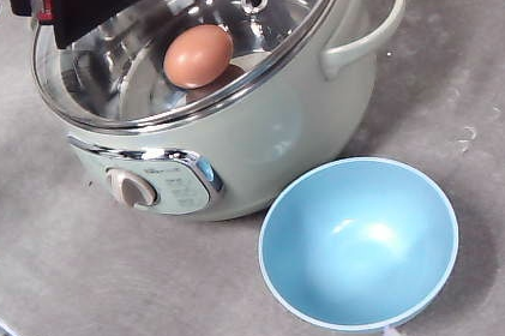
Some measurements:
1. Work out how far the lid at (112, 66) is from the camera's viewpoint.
46.0 cm
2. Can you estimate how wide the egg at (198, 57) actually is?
5.3 cm
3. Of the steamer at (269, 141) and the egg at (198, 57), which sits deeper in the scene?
The egg
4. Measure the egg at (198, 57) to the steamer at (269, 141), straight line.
11.4 cm
